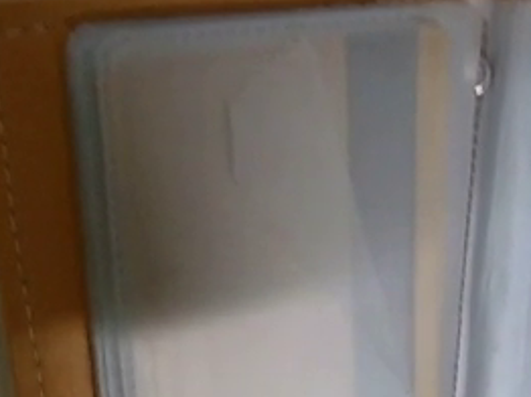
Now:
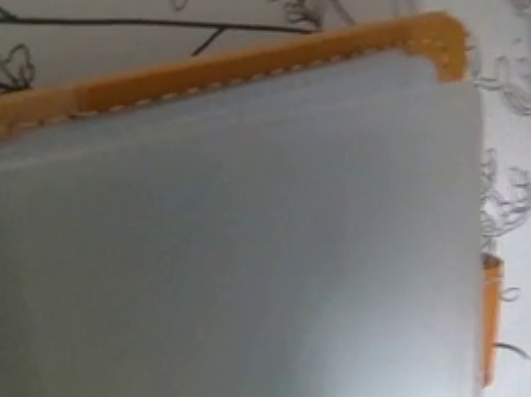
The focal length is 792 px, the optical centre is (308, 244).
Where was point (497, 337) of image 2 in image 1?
out of view
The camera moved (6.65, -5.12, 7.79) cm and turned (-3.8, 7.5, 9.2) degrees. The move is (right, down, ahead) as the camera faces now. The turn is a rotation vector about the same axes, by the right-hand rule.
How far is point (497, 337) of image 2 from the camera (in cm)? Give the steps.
Same point in image 1: out of view, so can't triangulate
Estimated depth ≈ 16.7 cm
